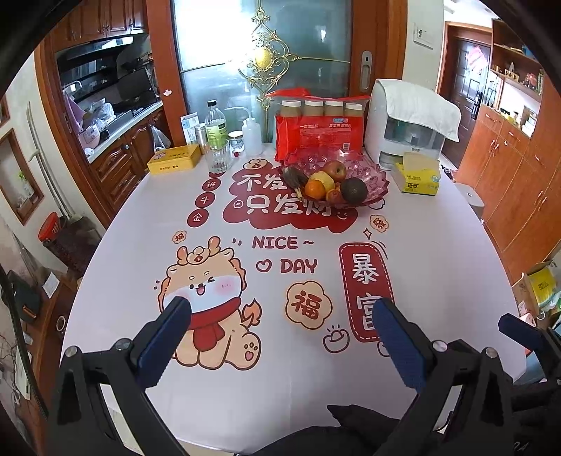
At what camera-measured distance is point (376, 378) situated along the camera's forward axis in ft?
0.861

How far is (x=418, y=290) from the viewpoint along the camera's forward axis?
356mm

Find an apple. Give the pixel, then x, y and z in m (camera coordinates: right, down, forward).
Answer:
(335, 171), at (0.145, -0.172, 0.524)

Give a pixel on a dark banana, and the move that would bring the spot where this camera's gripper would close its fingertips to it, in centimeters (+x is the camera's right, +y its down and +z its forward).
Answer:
[293,177], offset (3.1, -15.9, 30.0)

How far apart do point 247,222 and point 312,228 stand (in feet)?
0.480

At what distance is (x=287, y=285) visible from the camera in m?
0.381

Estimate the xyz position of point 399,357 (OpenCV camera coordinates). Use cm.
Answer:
(5.3, 5.2, 7.3)

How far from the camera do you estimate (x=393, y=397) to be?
0.771 ft

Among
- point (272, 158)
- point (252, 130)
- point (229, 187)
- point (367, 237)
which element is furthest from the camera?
point (272, 158)

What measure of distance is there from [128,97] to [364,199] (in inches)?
95.28

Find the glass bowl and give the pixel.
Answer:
[374, 179]

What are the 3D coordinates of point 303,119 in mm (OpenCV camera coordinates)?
(69, -332, 535)

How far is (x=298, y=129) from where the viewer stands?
0.555 meters

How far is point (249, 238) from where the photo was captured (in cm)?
45.4

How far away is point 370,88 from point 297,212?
54.9 centimetres

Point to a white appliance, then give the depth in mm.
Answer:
[403,140], 530 mm

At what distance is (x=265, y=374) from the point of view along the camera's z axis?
28.0cm

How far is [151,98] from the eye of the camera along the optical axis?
1.502 metres

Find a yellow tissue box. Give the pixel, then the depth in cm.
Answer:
[418, 175], 51.8 cm

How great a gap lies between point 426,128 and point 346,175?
1.087ft

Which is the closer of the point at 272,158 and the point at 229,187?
the point at 229,187

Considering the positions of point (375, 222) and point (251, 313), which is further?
point (375, 222)

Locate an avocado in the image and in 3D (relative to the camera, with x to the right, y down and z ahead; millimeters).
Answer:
(353, 190), at (149, -95, 405)
